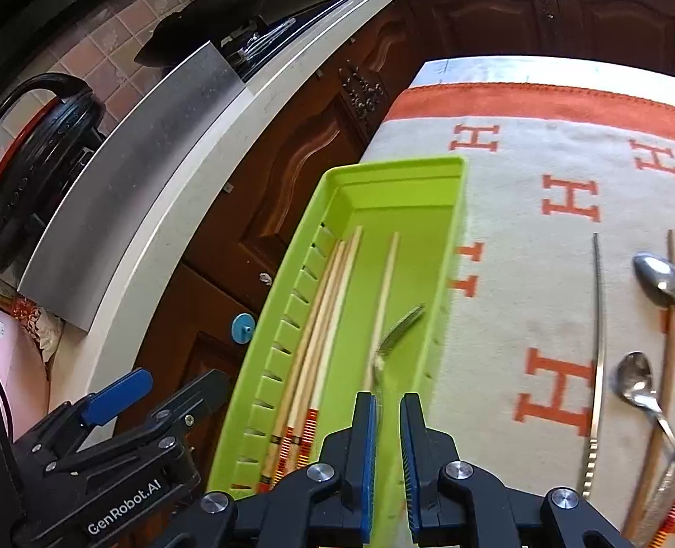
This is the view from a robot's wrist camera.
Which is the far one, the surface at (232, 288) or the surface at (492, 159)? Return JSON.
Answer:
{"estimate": "surface at (232, 288)"}
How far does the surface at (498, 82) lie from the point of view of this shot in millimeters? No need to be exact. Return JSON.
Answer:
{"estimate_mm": 327}
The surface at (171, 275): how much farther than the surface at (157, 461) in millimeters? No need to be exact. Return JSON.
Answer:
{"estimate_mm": 203}
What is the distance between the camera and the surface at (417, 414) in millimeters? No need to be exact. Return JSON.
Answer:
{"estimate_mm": 98}
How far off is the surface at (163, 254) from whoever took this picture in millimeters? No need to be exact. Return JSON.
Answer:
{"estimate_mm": 288}
